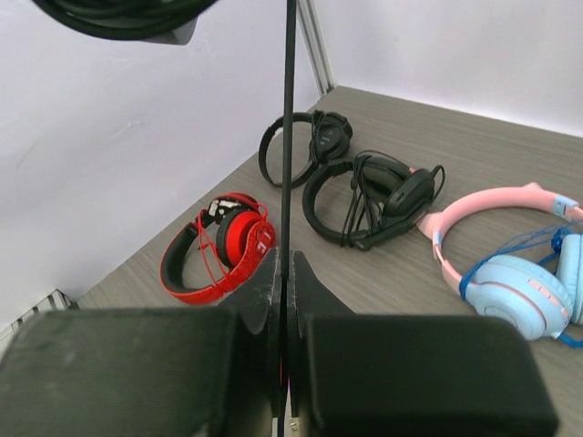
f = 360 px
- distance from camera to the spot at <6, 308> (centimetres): 61
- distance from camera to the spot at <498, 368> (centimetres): 3
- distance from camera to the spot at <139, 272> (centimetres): 62
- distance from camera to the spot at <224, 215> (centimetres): 57
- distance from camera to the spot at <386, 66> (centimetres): 71
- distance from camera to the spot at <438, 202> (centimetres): 52
